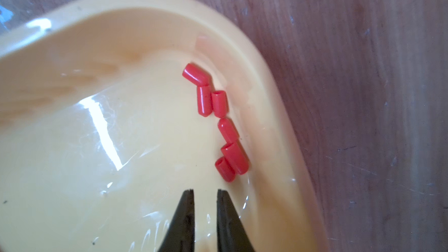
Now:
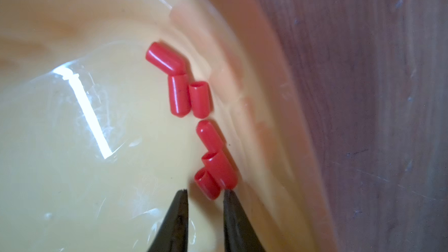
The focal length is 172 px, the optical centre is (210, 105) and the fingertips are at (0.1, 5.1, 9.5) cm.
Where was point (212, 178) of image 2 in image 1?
[229, 164]
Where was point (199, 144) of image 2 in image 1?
[219, 137]
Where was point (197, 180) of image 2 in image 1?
[216, 165]
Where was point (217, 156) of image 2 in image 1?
[232, 146]
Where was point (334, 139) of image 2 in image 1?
[325, 137]
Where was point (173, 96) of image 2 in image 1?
[200, 100]
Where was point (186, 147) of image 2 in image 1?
[208, 140]
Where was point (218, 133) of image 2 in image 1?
[233, 128]
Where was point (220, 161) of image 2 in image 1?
[234, 151]
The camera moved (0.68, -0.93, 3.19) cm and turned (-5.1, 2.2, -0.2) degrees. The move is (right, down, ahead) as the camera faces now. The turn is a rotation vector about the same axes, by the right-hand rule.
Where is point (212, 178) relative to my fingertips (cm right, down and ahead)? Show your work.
In image 1: (229, 164)
Lens distortion: small
With the camera's turn undone = (229, 164) rotated by (5.1, -2.2, 0.2) degrees = (222, 147)
Shift in y = 147 - 178 = -31 px
Pixels from centre = 147 - 105 = 42 px
Depth = (focal length × move down - pixels from centre × move ahead) / shift = (172 × (-0.93) - 42 × 3.19) / (-31) = (-159.96 - 133.98) / (-31) = -293.94 / (-31) = 9.5 cm
Right of the camera ≈ 0.1 cm
Down from the camera ≈ 3.7 cm
From the fingertips = (right, down, depth) - fingertips = (0.1, 3.7, 9.5) - (0.1, 5.1, 9.5) = (0.0, -1.4, 0.0) cm
Between the fingers? maybe
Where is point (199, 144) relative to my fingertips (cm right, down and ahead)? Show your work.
In image 1: (219, 137)
Lens distortion: small
With the camera's turn undone = (219, 137) rotated by (5.1, -2.2, 0.2) degrees = (212, 121)
Shift in y = 121 - 144 = -23 px
Pixels from centre = 121 - 105 = 16 px
Depth = (focal length × move down - pixels from centre × move ahead) / shift = (172 × (-0.93) - 16 × 3.19) / (-23) = (-159.96 - 51.04) / (-23) = -211 / (-23) = 9.2 cm
Right of the camera ≈ -0.6 cm
Down from the camera ≈ 1.9 cm
From the fingertips = (right, down, depth) - fingertips = (-0.6, 1.9, 9.2) - (0.1, 5.1, 9.5) = (-0.7, -3.2, -0.3) cm
Between the fingers? no
